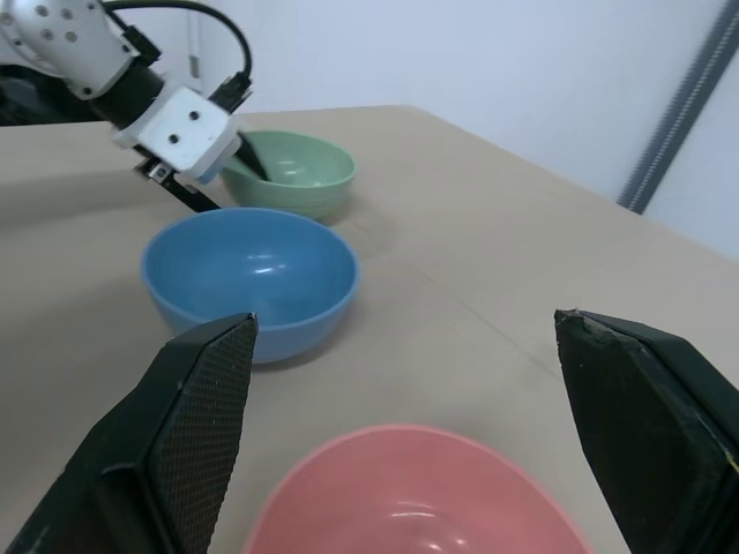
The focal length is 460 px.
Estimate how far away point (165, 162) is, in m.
0.32
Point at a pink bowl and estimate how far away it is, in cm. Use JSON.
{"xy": [404, 495], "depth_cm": 22.0}
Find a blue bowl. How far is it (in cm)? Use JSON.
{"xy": [248, 277], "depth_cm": 33.3}
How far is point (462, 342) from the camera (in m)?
0.35
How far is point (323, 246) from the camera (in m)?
0.34
